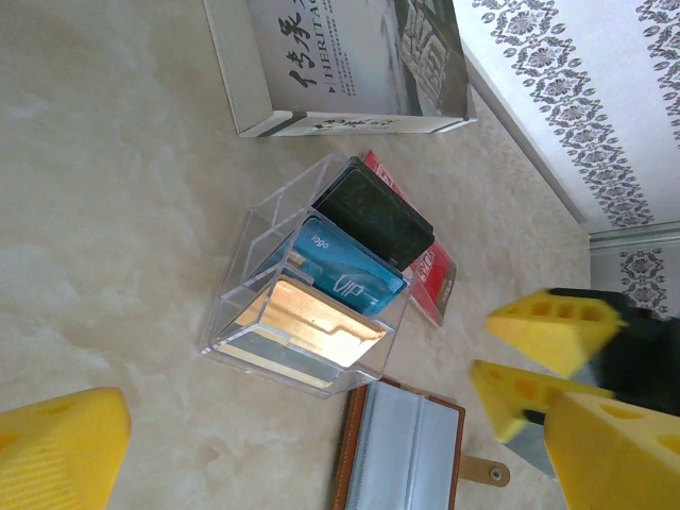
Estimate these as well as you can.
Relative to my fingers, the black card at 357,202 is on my right.
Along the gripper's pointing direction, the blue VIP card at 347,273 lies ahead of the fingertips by 6.0 inches.
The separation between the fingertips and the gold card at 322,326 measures 5.9 inches.
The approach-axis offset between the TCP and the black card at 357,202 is 6.4 inches.
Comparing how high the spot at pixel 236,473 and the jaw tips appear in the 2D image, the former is lower.
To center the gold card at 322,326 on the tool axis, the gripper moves 0.3 inches left and 2.8 inches down.
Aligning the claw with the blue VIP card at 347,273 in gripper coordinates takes 0.3 inches right and 1.8 inches down.
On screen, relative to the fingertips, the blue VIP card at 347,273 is higher.
